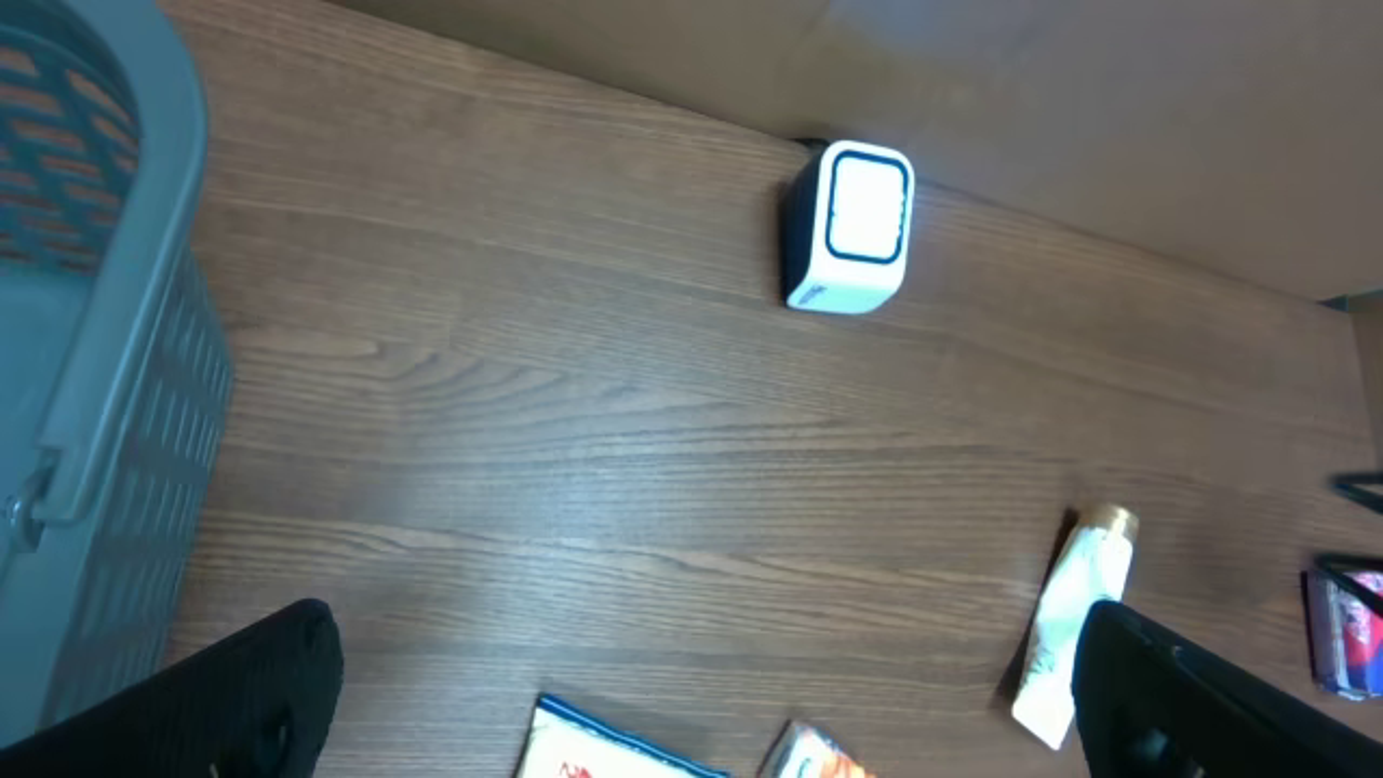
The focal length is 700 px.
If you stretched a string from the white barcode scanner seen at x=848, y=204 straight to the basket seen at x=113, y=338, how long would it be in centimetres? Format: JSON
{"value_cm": 47.5}
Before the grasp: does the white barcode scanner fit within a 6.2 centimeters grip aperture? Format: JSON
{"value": false}
